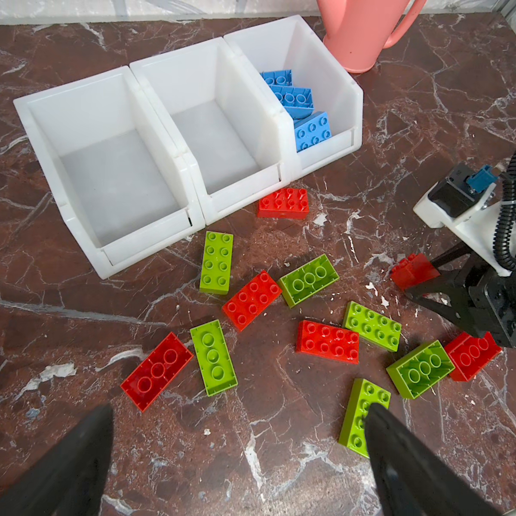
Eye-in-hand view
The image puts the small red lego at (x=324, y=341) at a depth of 12.2 in.
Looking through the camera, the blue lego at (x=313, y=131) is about 14.2 in away.
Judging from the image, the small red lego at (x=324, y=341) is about 2.6 in long.
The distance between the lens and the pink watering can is 16.6 in.
